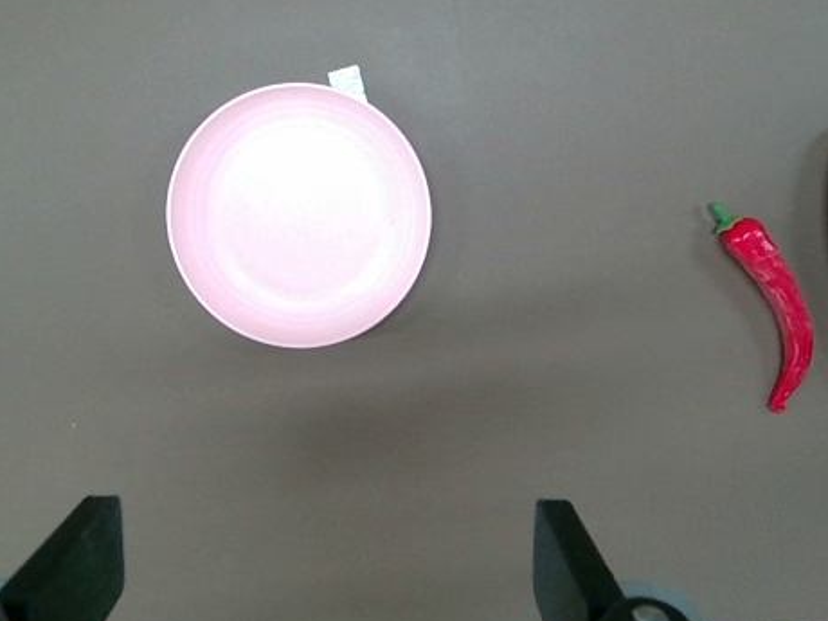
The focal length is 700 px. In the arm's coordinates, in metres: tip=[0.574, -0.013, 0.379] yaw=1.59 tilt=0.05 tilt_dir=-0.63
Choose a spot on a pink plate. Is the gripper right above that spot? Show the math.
Pink plate: at (301, 215)
Where the gripper would land: (375, 270)
Gap right in the picture ≈ -0.056 m
Gap up in the picture ≈ 0.043 m
Picture right, in the arm's axes = (cos(yaw), sin(yaw)) = (cos(1.59), sin(1.59)) = (-0.019, 1.000)
Picture up, in the arm's axes = (-sin(yaw), cos(yaw)) = (-1.000, -0.019)
Move = gap right × picture right + gap up × picture up = -0.056 × (-0.019, 1.000) + 0.043 × (-1.000, -0.019) = (-0.042, -0.057) m
Target = tip + move = (0.574, -0.013) + (-0.042, -0.057) = (0.532, -0.070) m
Distance to move = √((-0.042)² + (-0.057)²) = 0.071 m
Lined up (within 0.02 m)? 0.071 ≥ 0.02, so no
